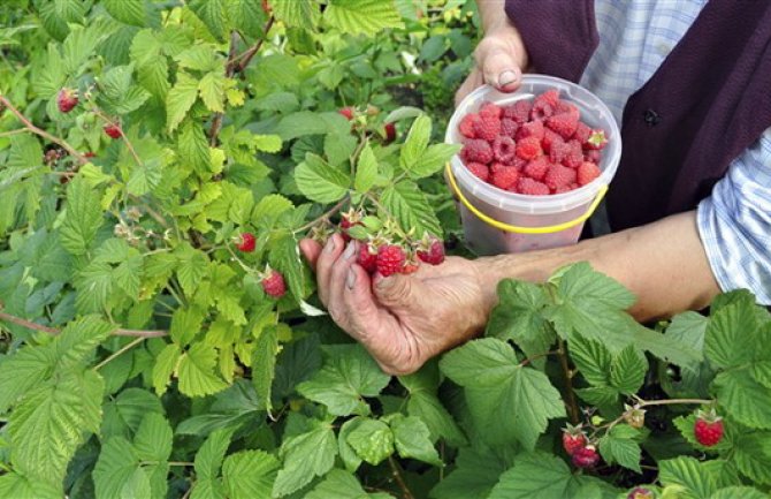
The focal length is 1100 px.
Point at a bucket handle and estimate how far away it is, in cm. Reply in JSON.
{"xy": [524, 228], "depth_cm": 83.9}
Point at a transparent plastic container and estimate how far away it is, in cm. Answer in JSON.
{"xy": [531, 204], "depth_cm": 80.8}
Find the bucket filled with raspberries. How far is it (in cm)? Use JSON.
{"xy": [531, 163], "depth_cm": 81.8}
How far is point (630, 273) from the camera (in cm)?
80.7
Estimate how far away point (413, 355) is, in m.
0.75
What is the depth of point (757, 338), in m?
0.65
